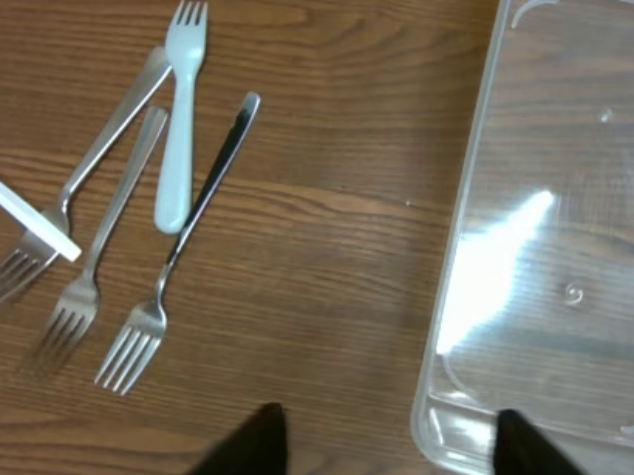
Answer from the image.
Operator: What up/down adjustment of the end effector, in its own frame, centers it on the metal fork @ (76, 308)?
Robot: down: 9.6 centimetres
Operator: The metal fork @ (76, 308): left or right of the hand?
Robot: left
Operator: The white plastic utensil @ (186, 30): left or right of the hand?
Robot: left
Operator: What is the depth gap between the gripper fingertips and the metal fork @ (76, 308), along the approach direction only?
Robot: approximately 18.9 centimetres
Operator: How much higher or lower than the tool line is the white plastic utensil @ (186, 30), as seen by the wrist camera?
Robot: up: 5.7 centimetres
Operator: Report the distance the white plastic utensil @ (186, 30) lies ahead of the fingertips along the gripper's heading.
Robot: approximately 28.5 centimetres
